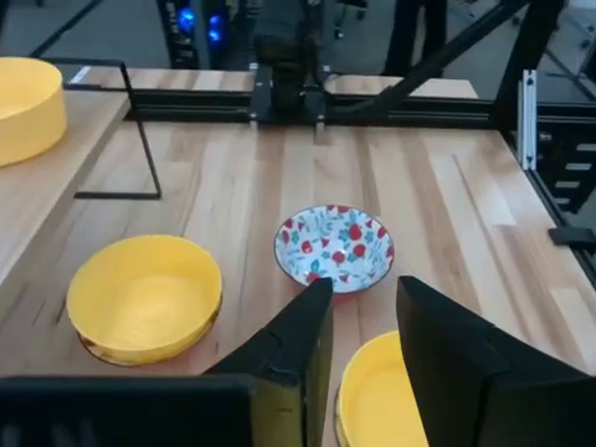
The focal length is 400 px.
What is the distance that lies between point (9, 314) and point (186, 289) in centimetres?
18.2

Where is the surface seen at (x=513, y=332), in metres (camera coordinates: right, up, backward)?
(0.221, -0.112, -0.393)

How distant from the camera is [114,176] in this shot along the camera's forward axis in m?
0.58

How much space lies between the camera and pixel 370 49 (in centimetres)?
289.1

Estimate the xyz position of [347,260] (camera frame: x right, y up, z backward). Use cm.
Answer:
(5.6, -4.1, -44.8)

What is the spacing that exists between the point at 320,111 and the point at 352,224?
275mm

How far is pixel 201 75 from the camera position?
80.3 centimetres

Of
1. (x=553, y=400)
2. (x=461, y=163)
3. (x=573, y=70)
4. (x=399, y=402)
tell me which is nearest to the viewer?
(x=553, y=400)

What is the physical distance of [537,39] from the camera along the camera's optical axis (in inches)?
22.02

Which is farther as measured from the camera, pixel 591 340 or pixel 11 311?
pixel 11 311

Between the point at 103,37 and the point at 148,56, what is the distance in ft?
1.68

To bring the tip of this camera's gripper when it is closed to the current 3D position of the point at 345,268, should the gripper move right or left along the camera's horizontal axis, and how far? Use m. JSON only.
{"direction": "right", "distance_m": 0.034}

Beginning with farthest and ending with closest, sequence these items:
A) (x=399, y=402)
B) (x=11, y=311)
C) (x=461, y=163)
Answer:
(x=461, y=163) > (x=11, y=311) > (x=399, y=402)

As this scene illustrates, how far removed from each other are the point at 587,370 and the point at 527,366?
1.338ft

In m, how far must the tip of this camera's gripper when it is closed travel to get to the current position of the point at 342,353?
0.29

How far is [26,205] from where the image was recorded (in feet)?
1.03

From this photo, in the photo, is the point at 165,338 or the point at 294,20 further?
the point at 294,20

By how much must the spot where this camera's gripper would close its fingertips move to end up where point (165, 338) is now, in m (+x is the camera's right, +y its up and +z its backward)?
(-0.133, -0.080, -0.250)

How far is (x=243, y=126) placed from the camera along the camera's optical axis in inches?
26.41

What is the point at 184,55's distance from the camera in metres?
2.53

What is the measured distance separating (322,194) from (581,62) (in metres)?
3.16

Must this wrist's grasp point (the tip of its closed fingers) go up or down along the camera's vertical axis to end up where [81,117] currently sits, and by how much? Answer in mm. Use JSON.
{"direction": "up", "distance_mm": 122}

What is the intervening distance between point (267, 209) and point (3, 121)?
0.28 meters

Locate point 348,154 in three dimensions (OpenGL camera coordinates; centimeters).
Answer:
(7.8, 10.6, -61.4)

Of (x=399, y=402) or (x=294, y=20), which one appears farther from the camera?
(x=294, y=20)

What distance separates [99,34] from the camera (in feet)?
9.96

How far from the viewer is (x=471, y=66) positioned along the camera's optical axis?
2527 mm
